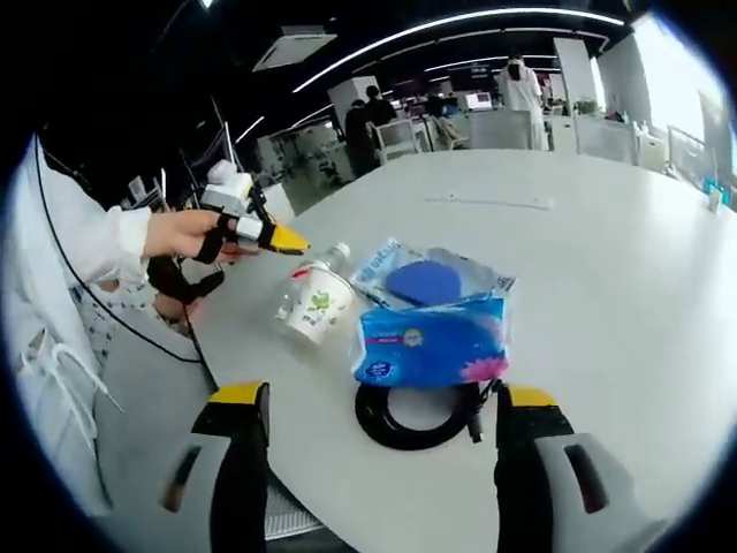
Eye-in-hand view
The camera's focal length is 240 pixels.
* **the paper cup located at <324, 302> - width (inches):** 2.3
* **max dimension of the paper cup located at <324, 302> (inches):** 3.3
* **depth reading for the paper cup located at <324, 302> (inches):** 10.9
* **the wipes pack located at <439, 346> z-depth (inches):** 7.7
